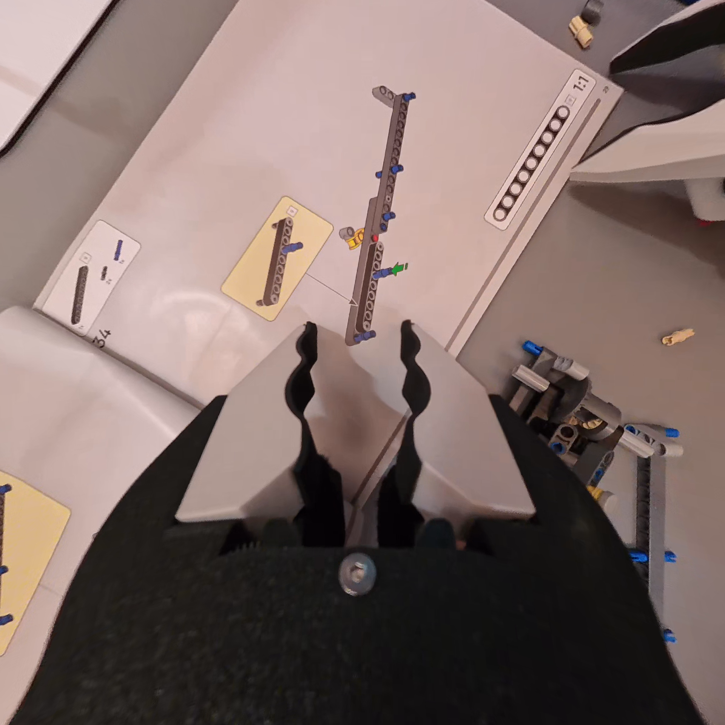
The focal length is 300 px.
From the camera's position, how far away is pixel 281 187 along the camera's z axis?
156 mm

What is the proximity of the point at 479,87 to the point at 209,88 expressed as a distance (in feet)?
0.46

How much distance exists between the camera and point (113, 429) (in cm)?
13.8

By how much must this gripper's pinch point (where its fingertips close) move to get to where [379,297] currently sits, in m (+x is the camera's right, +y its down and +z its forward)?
(0.009, -0.019, 0.004)

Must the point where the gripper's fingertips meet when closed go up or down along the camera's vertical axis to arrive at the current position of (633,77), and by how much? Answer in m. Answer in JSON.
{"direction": "up", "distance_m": 0.140}

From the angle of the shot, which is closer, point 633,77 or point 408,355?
point 408,355

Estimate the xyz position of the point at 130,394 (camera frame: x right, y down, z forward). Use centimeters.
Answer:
(-10.5, 1.4, 13.8)

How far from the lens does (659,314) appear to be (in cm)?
16.4

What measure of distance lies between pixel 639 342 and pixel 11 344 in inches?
12.20

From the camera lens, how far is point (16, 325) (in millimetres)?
139

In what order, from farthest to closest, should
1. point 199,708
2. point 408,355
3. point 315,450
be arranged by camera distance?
point 315,450, point 408,355, point 199,708

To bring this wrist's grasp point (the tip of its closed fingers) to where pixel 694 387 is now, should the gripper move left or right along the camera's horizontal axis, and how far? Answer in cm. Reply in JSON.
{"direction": "right", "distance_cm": 17.9}

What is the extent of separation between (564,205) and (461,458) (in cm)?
16.4

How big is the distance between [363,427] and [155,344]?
0.11 metres

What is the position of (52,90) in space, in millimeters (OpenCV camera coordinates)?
(-159, -139, 156)

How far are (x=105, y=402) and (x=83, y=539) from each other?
0.07 meters

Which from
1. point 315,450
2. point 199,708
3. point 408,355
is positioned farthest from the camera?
point 315,450

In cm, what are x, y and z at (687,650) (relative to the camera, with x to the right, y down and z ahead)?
(17.2, 15.2, 16.1)

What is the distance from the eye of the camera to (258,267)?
0.15 metres

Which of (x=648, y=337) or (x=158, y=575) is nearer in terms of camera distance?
(x=158, y=575)

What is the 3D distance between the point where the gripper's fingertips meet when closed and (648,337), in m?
0.15

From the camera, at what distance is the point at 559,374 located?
15.6 cm

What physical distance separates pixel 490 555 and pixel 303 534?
0.11 metres

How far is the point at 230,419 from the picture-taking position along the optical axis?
8.5 centimetres

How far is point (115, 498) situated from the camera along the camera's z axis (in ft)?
0.46

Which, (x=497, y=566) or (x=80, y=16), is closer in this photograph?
(x=497, y=566)

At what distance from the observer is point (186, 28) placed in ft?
0.52
